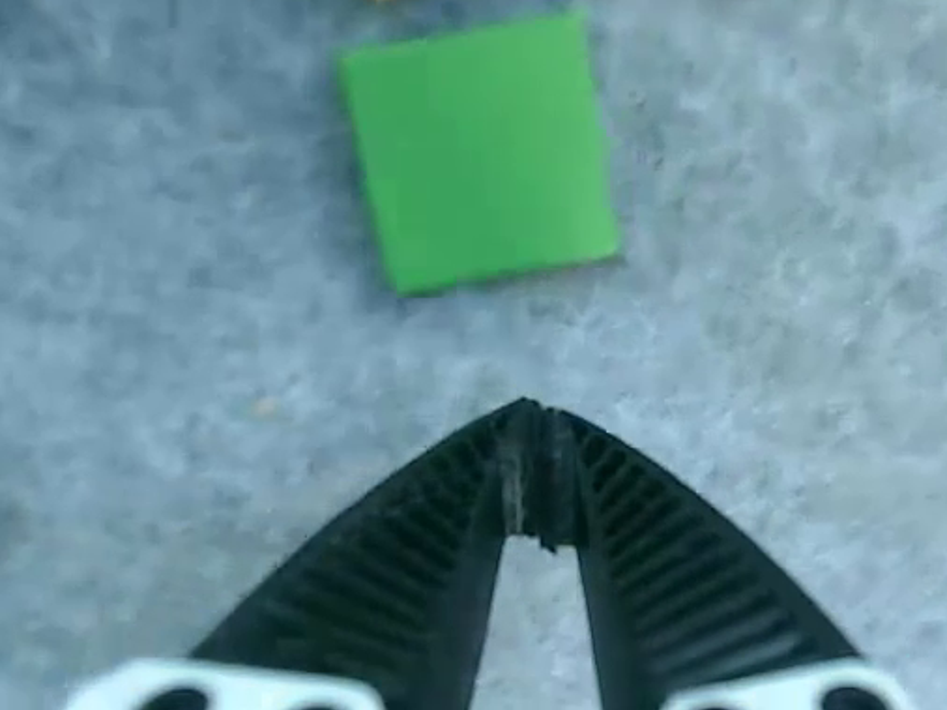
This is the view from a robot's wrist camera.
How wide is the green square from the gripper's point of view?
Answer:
1.4 inches.
